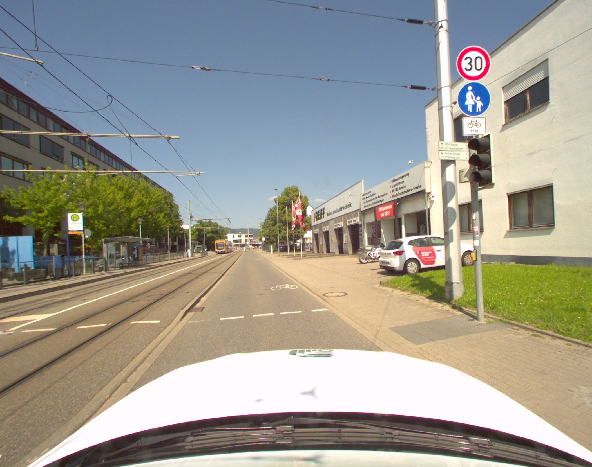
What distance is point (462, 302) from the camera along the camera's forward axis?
5.54 m

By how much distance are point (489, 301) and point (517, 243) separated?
7029 mm

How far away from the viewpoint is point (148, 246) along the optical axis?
172ft

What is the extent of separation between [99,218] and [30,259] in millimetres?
16216

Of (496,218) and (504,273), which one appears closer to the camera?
(504,273)

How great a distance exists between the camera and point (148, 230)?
36292 mm

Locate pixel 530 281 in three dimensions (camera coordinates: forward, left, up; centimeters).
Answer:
(612, -551, -113)

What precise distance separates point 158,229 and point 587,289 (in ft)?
154

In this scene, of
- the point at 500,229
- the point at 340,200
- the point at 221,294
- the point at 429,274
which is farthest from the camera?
the point at 340,200

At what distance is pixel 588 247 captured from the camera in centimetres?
801

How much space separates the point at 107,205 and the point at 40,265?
1635 centimetres

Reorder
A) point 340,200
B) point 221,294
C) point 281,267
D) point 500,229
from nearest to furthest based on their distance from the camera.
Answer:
point 221,294 → point 500,229 → point 281,267 → point 340,200

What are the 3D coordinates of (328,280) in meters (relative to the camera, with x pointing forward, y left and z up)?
(10.98, -1.37, -1.89)

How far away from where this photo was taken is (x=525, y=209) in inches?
406

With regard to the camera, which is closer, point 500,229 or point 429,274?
point 429,274

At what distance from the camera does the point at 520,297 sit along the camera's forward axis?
5.17 meters

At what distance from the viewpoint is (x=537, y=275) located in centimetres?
665

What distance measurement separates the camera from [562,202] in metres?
8.73

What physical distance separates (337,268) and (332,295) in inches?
296

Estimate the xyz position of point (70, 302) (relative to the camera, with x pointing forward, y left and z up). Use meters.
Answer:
(8.25, 6.61, -2.04)

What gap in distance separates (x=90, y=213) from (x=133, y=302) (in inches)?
935

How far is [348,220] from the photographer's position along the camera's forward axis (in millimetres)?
28015

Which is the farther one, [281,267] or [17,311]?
[281,267]
